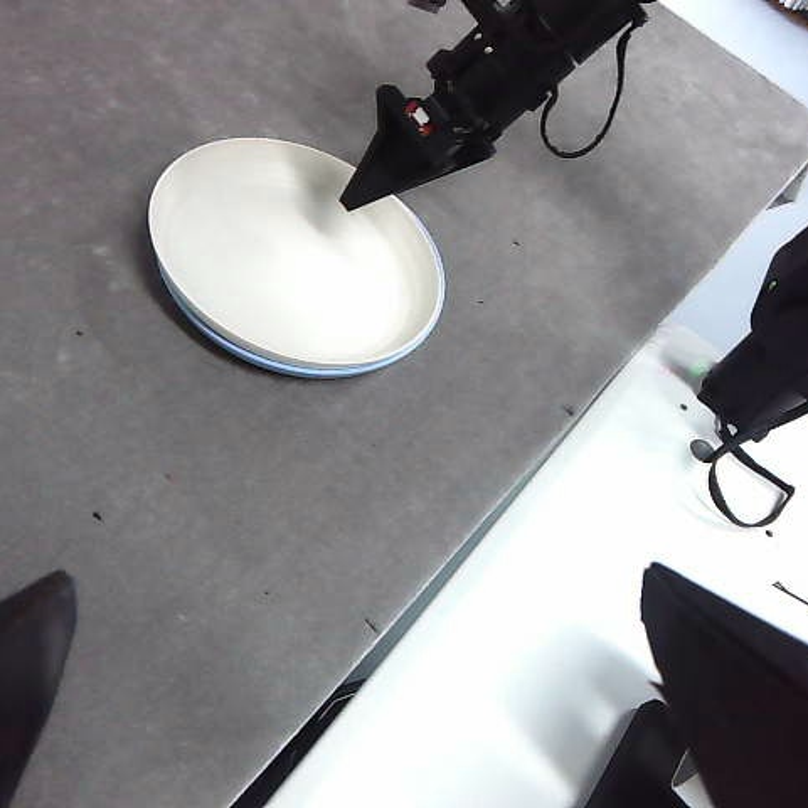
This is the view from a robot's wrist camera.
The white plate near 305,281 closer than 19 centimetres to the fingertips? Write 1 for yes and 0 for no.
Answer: 0
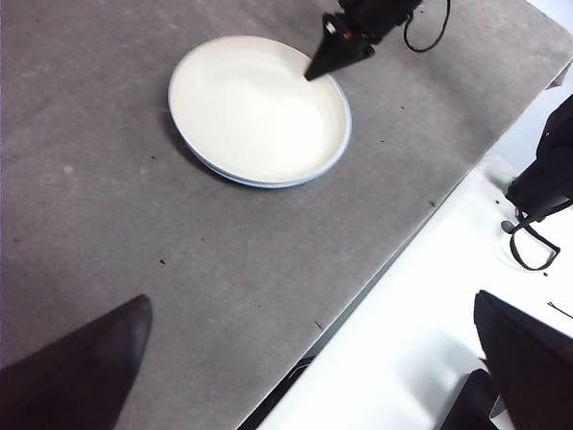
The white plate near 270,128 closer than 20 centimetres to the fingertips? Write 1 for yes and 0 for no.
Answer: 0
